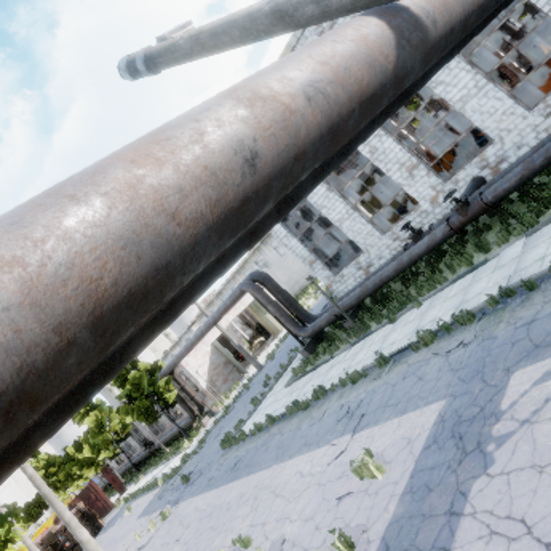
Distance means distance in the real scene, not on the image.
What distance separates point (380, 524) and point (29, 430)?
31.8 ft

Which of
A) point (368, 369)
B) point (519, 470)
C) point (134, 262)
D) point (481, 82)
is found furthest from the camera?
point (481, 82)

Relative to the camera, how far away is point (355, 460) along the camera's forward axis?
13.7 m

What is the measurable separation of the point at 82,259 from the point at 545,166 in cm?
1805

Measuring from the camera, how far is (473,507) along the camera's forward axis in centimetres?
890

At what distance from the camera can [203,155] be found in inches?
73.0

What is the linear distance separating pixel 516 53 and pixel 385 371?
28847 millimetres

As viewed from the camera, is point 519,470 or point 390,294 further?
point 390,294

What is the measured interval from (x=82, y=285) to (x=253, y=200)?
838 millimetres

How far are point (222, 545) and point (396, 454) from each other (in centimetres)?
751

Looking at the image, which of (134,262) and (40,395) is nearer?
(40,395)

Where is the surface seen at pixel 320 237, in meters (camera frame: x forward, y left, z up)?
(32.73, -2.59, 2.59)

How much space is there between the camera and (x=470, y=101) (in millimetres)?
21017

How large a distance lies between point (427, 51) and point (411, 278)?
19.8m

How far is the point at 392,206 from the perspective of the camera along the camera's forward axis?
39.0 metres

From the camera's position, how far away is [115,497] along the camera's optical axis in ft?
180

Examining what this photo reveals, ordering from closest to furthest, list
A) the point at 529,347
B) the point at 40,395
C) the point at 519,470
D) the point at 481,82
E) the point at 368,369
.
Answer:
the point at 40,395, the point at 519,470, the point at 529,347, the point at 368,369, the point at 481,82

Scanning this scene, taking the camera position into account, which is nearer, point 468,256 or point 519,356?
point 519,356

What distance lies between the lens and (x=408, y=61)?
3114 mm

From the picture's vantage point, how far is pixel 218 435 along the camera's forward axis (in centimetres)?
3291

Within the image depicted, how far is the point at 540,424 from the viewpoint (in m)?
9.15

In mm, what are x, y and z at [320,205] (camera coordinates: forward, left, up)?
(28069, -2261, 3949)

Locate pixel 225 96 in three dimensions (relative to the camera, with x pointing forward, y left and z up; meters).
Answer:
(2.17, 0.22, 0.80)
